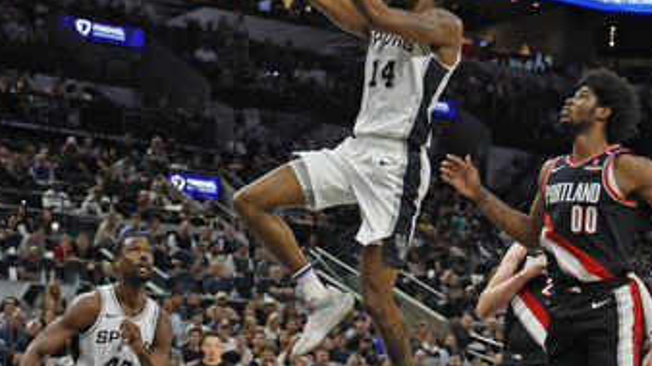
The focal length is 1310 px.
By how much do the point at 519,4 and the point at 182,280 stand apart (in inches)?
827

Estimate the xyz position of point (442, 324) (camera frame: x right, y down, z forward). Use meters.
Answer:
(1.86, 2.26, 20.85)

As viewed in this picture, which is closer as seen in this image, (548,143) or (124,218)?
(124,218)

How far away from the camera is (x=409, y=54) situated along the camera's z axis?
20.2 ft

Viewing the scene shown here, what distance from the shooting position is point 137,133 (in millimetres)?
25291

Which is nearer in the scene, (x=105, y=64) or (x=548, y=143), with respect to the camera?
(x=105, y=64)

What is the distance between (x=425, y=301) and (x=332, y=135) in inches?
336

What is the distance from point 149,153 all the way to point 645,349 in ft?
34.8

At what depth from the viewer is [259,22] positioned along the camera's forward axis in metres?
31.6

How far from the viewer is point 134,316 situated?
7158 mm

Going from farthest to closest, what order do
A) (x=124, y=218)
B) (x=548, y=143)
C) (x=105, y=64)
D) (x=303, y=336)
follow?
(x=548, y=143) → (x=105, y=64) → (x=124, y=218) → (x=303, y=336)

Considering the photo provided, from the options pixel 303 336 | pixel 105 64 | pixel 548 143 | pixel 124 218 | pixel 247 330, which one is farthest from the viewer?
pixel 548 143

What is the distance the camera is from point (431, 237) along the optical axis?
24.5 meters

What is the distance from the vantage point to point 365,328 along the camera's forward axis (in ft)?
60.9

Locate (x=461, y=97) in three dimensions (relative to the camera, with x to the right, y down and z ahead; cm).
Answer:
(338, -213, 3279)

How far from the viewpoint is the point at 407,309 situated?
21.4m

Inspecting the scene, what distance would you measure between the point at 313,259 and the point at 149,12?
448 inches

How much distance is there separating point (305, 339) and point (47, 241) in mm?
13043

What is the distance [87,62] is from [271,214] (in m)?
21.9

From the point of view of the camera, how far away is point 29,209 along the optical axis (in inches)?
739

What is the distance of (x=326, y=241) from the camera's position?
71.8 feet

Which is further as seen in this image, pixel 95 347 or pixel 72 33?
pixel 72 33

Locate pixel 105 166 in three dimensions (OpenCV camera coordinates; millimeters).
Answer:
(-3659, -268, 21864)
